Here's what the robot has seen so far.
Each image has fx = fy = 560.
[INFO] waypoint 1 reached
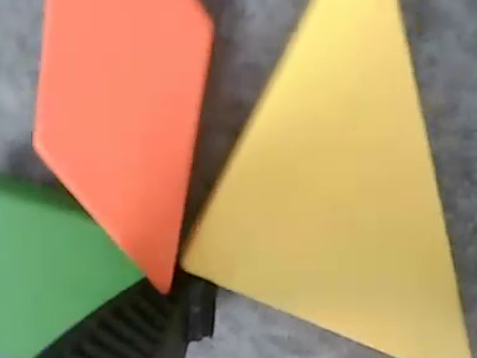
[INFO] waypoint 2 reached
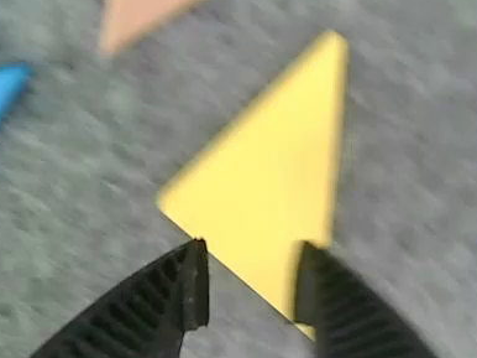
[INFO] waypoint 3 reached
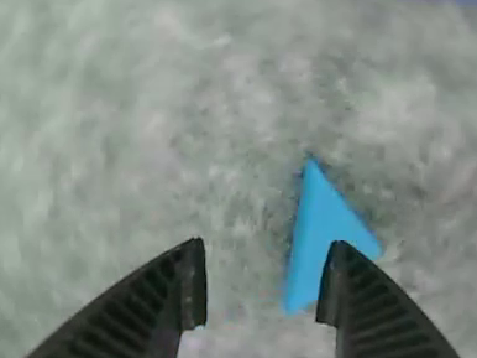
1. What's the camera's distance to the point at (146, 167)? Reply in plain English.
I'd estimate 15.2 centimeters.
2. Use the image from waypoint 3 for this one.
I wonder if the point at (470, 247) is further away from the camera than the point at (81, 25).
Yes.
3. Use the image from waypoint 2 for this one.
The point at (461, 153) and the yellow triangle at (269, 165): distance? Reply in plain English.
Best guess: 5.9 centimeters.
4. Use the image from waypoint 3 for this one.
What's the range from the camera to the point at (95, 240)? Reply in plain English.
Depth: 15.9 centimeters.
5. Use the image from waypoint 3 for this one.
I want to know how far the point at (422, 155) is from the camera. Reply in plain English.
Roughly 15.7 centimeters from the viewpoint.
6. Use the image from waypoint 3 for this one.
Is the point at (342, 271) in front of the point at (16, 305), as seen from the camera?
Yes.
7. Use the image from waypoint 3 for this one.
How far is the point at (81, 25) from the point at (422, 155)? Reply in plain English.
roughly 9.7 centimeters
